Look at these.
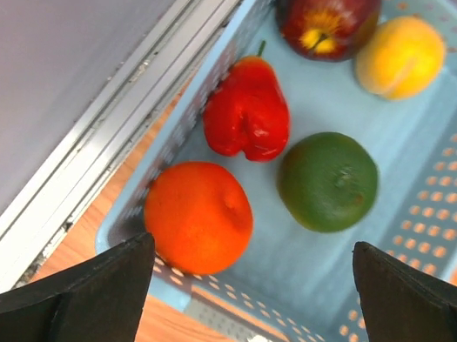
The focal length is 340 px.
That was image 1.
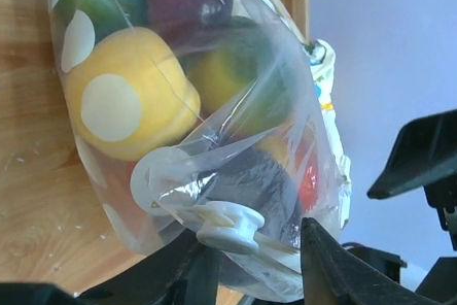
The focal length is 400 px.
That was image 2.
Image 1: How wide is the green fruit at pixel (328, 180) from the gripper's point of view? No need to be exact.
7 cm.

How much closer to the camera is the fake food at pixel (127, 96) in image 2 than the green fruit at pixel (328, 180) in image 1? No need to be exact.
6 cm.

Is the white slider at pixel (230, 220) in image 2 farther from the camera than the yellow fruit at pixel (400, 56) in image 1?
Nope.

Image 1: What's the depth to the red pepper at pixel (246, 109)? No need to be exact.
22 cm.

